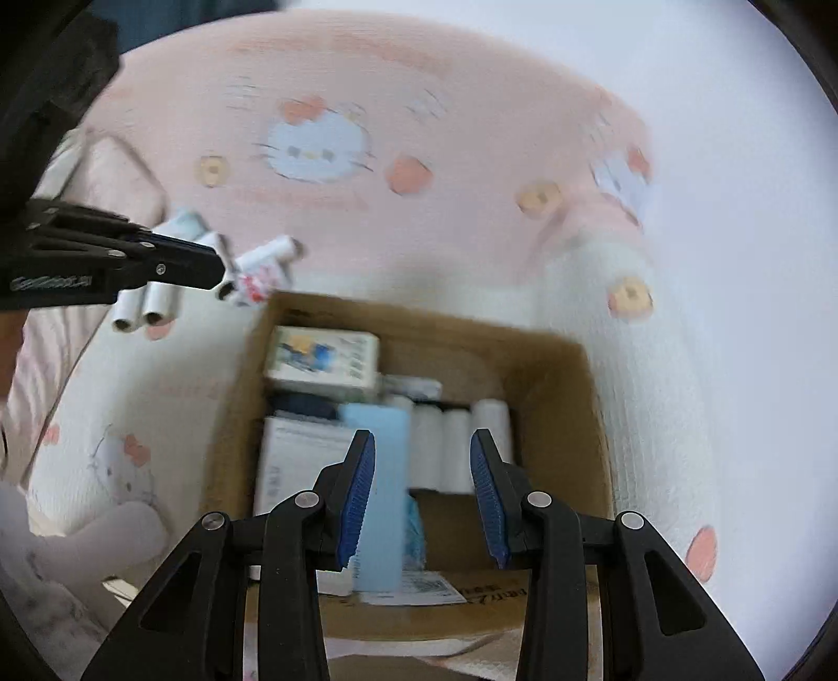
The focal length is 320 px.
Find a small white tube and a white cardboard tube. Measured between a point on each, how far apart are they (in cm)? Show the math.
Small white tube: at (161, 304), depth: about 38.7 cm
White cardboard tube: at (426, 424), depth: about 33.6 cm
Offset across the image: about 44.4 cm
Depth offset = 38.7 - 33.6 = 5.1 cm
Distance = sqrt(offset across the image^2 + depth offset^2) = sqrt(44.4^2 + 5.1^2) = 44.7 cm
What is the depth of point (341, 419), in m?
0.244
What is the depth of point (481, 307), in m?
0.493
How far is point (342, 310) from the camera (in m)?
0.263
